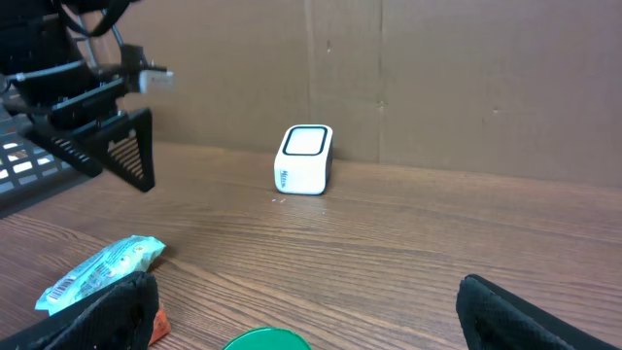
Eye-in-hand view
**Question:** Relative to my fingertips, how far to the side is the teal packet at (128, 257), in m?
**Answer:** 0.213 m left

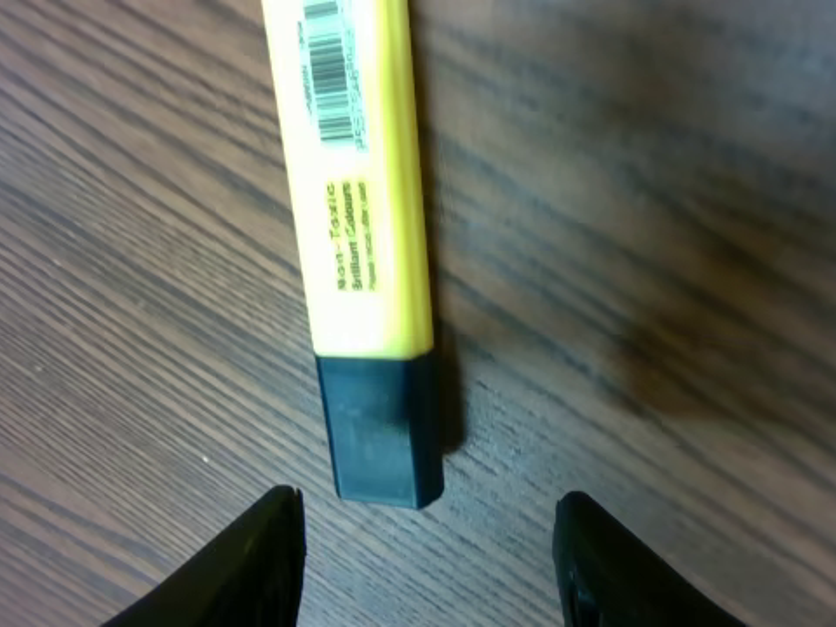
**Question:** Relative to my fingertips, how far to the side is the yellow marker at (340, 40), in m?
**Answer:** 0.015 m left

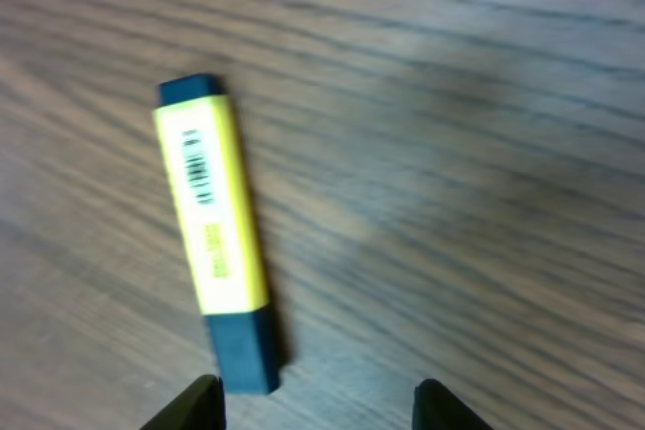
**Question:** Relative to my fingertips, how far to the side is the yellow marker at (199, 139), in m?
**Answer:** 0.041 m left

